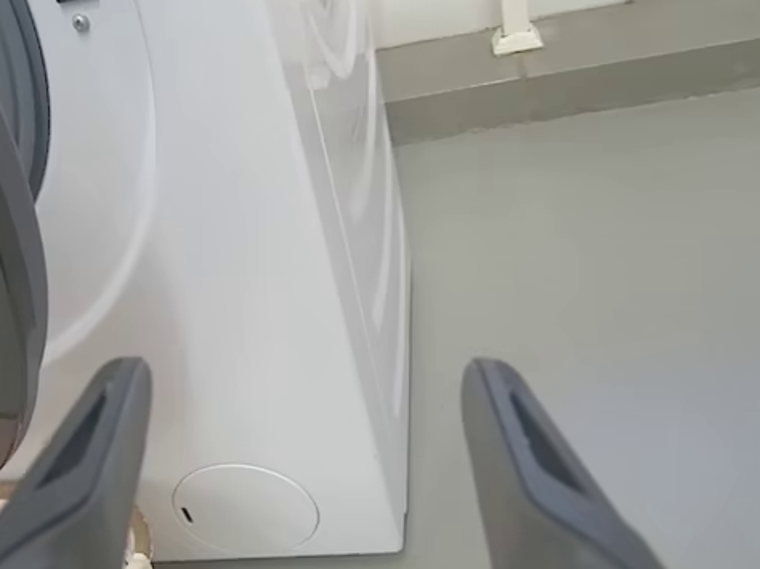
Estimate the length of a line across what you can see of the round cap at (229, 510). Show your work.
Actual size ≈ 10.3 cm
Edge pixels: (177, 513), (316, 507)
Size in the image = √((316 - 177)² + (513 - 507)²) = 139 px
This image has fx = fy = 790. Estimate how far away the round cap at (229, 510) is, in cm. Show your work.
Distance = focal length · actual size / size in the image = 790 · 10.3 / 139 = 58.5 cm
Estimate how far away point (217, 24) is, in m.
0.361
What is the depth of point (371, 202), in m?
0.578
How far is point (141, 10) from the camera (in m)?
0.362
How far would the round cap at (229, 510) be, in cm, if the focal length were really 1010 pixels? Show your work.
Distance = focal length · actual size / size in the image = 1010 · 10.3 / 139 = 74.8 cm
